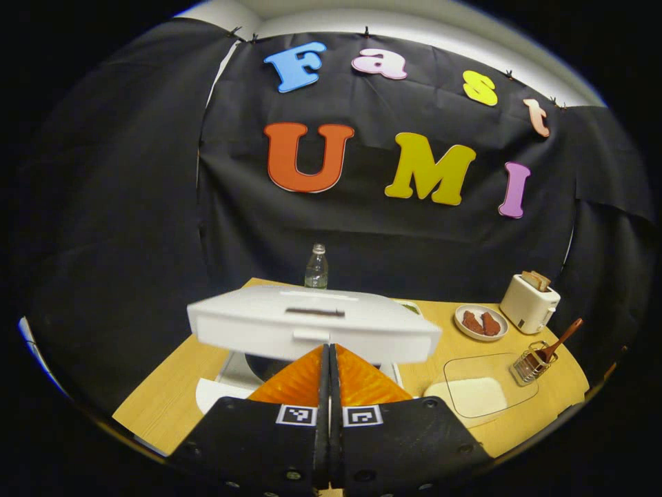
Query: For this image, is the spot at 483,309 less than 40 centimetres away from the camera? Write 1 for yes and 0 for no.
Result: 0
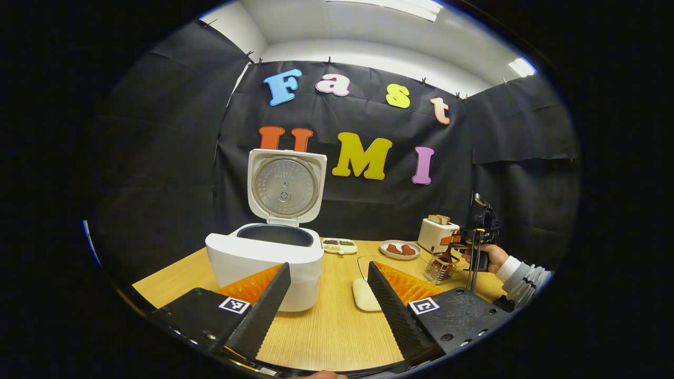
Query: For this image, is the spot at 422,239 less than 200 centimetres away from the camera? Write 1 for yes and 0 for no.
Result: 1
